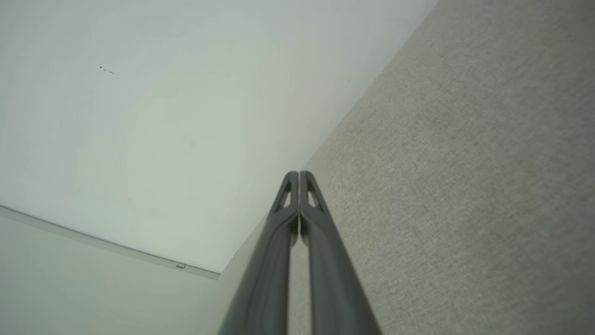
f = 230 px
**How much farther away does pixel column 156, row 58 sit than pixel column 326, row 171?
(A) 34.7 centimeters
(B) 17.0 centimeters**
(B)

**How far are pixel column 451, row 54 and pixel column 150, row 78 from each other?
(A) 63.0 centimeters
(B) 42.4 centimeters**
(A)

**Depth to pixel column 451, row 54, please.
(A) 5.4 centimeters
(B) 11.3 centimeters
(C) 23.8 centimeters**
(C)

**Looking at this photo, what's the depth of pixel column 446, row 84?
(A) 22.4 centimeters
(B) 15.8 centimeters
(C) 11.2 centimeters
(D) 8.0 centimeters**
(A)

**Tell me the distance from the camera to pixel column 93, row 34.
(A) 74.6 centimeters
(B) 50.8 centimeters**
(B)

**Length of the straight line joining pixel column 93, row 34 and pixel column 385, row 256?
(A) 39.9 centimeters
(B) 11.6 centimeters
(C) 21.6 centimeters
(D) 74.0 centimeters**
(D)

**How far is pixel column 150, row 78 from where the picture was taken?
(A) 56.3 centimeters
(B) 33.6 centimeters**
(A)

